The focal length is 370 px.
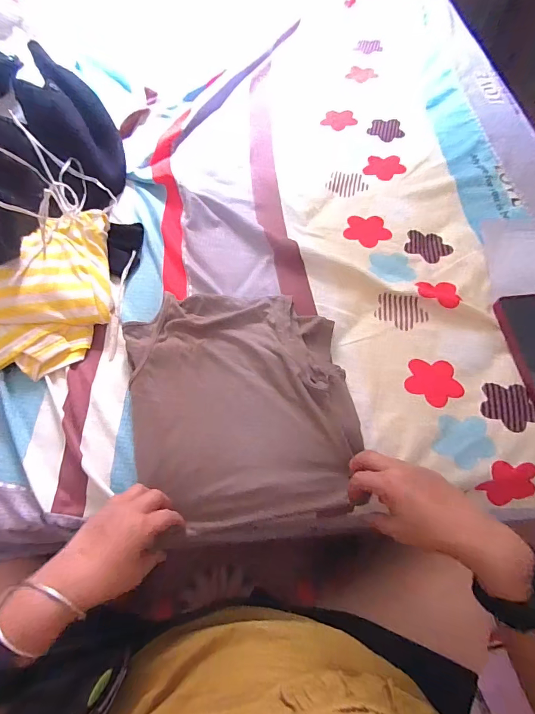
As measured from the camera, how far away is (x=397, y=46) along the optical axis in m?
0.82

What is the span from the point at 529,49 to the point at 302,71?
117.8cm

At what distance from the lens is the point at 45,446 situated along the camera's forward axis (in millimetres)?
429

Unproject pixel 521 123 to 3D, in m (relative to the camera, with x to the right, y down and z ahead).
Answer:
(0.448, -0.410, 0.709)

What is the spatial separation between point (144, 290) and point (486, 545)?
49.8 centimetres

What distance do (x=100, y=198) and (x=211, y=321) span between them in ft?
1.00

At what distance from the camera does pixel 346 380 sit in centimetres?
48.7

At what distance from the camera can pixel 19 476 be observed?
41.2cm

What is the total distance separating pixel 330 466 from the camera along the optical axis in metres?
0.42

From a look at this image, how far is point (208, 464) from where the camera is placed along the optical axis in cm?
41.8

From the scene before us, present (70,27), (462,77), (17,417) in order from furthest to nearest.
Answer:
(70,27)
(462,77)
(17,417)

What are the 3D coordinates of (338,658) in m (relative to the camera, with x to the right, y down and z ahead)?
(0.068, 0.290, 0.343)

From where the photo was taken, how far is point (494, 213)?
1.988ft

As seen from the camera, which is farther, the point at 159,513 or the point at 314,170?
the point at 314,170

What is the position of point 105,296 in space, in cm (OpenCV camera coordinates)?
(-22.6, -8.4, 51.2)

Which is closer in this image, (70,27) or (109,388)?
(109,388)

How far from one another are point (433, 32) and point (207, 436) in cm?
95.8

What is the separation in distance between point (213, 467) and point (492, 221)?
0.55 m

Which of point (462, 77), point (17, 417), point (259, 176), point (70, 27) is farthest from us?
point (70, 27)

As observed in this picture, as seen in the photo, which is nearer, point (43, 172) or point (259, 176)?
point (43, 172)

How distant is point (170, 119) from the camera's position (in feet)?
2.36

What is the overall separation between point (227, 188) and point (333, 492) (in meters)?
0.51

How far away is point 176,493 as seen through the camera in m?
0.41
